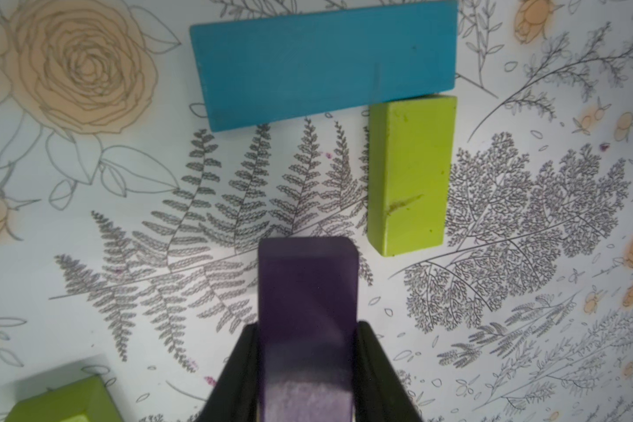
1. Planning a pinch grasp on the short lime green block located at (x=413, y=126): how wide is it in meters?
0.032 metres
2. Estimate, in the real 3D scene, the distance from the long teal block located at (x=287, y=66) to the purple block located at (x=307, y=267). [meters]
0.057 metres
3. Which is larger when measured along its greatest length, the short lime green block located at (x=413, y=126) or the long teal block located at (x=287, y=66)?
The long teal block
4. which one closer to camera, the purple block located at (x=307, y=267) or the short lime green block located at (x=413, y=126)?
The purple block
